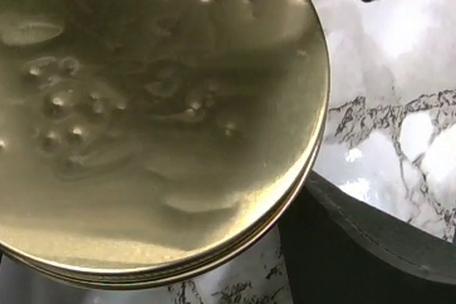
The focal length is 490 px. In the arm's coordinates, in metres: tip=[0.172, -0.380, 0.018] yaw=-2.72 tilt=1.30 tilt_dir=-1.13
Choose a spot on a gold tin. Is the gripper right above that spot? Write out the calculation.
Gold tin: pixel (123, 87)
Spot straight below the gripper: (146, 168)
Gap right in the image ≈ 0.001 m
Gap up in the image ≈ -0.003 m
Image right, in the arm's axes = (cos(yaw), sin(yaw)) = (cos(-2.72), sin(-2.72)) = (-0.912, -0.409)
Image up, in the arm's axes = (-sin(yaw), cos(yaw)) = (0.409, -0.912)
Move = gap right × image right + gap up × image up = 0.001 × (-0.912, -0.409) + (-0.003) × (0.409, -0.912) = (-0.002, 0.002) m
Goal = tip + move = (0.172, -0.380) + (-0.002, 0.002) = (0.170, -0.378) m
Distance to move = √((-0.002)² + 0.002²) = 0.003 m
Lined up (within 0.02 m)? 0.003 < 0.02, so yes
